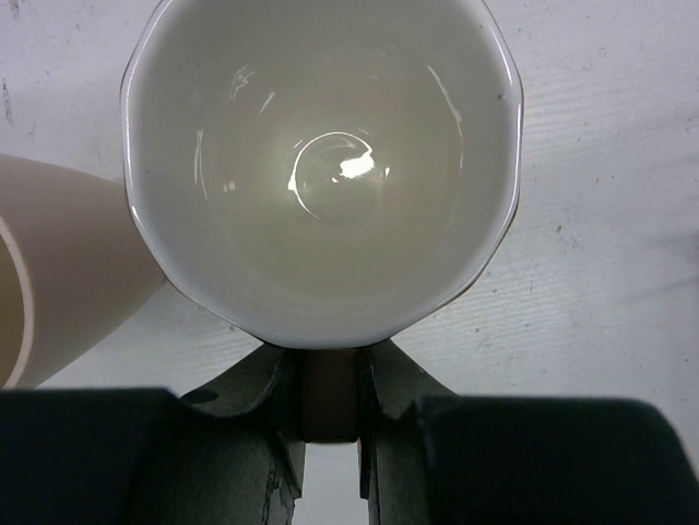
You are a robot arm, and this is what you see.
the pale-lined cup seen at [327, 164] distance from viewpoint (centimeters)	11.3
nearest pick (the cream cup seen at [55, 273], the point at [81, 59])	cream cup seen at [55, 273]
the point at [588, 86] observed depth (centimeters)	18.5
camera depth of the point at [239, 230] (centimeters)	10.5
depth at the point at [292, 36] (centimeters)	9.2
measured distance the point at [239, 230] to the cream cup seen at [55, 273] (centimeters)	5.0
